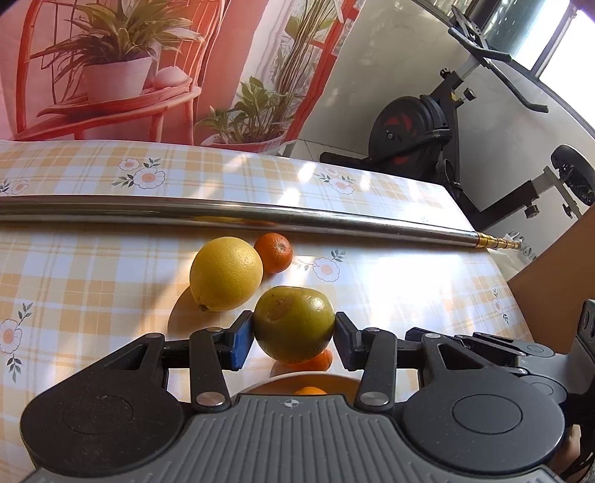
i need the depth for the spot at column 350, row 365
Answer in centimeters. Estimated at 10.0 centimeters.
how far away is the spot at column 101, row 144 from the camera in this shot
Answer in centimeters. Approximately 29.7 centimeters.
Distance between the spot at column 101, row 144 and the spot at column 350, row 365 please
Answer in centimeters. Roughly 39.6 centimeters in a straight line.
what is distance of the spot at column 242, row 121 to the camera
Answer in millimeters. Its depth is about 733 millimeters.
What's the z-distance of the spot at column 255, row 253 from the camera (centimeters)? About 21.7 centimeters from the camera.
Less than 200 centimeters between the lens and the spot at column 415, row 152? Yes
